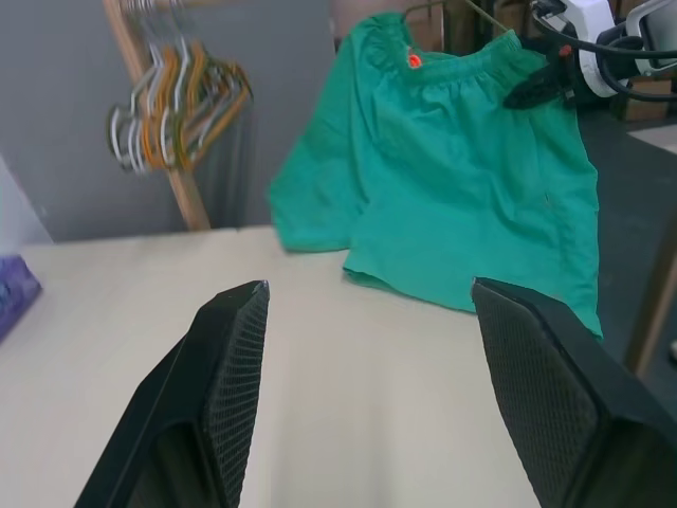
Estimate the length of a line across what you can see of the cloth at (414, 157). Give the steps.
Actual size: about 33.3 cm
Opposite edges: (301, 137), (595, 189)
Size in pixels = sqrt((595 - 301)^2 + (189 - 137)^2) = 299 px
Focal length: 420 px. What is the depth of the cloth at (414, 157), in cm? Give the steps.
Distance from the camera = focal length * actual size / size in pixels = 420 * 33.3 / 299 = 46.8 cm
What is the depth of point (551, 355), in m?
0.07
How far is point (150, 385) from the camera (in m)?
0.06
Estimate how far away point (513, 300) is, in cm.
8.1
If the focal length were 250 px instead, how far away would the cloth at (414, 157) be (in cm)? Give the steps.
Distance from the camera = focal length * actual size / size in pixels = 250 * 33.3 / 299 = 27.8 cm
